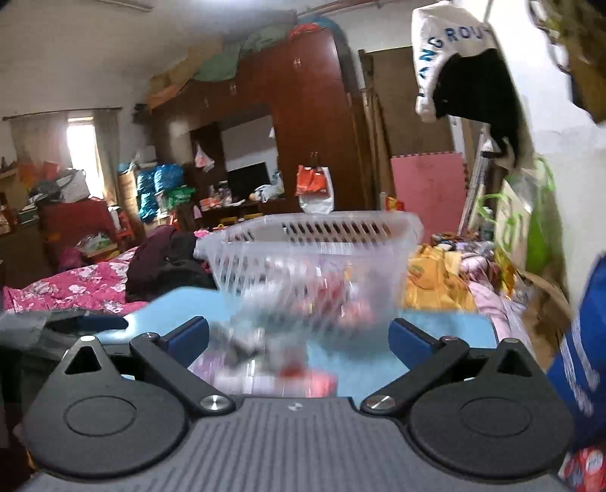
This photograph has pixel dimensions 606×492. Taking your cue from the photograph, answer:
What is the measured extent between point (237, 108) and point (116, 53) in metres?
2.035

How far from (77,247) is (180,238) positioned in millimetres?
2009

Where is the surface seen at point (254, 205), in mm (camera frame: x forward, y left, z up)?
(2953, 493, 504)

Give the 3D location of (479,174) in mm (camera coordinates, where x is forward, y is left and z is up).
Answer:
(1468, -1119, 492)

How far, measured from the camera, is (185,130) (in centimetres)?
302.6

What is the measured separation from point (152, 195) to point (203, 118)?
3.720 ft

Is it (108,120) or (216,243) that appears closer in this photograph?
(216,243)

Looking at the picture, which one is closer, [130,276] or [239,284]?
[239,284]

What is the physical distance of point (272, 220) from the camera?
1.645ft

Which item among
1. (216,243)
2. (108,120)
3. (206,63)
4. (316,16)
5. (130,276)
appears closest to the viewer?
(216,243)

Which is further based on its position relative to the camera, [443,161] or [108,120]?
[108,120]

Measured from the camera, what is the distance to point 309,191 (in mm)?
2514

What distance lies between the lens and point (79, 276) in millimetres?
1328

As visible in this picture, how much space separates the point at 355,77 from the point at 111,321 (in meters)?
2.950

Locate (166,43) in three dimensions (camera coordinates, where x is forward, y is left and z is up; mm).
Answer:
(2561, 1716, 2679)

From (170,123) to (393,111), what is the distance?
269.2 centimetres

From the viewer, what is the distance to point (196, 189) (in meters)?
3.219

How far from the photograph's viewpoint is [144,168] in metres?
3.224

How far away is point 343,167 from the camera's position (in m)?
2.375

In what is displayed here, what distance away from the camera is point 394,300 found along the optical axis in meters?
0.292

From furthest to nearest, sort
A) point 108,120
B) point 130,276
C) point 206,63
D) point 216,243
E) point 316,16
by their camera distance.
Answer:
point 108,120 > point 206,63 > point 316,16 > point 130,276 > point 216,243

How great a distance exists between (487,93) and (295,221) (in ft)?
3.496

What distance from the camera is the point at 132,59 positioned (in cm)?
263.6
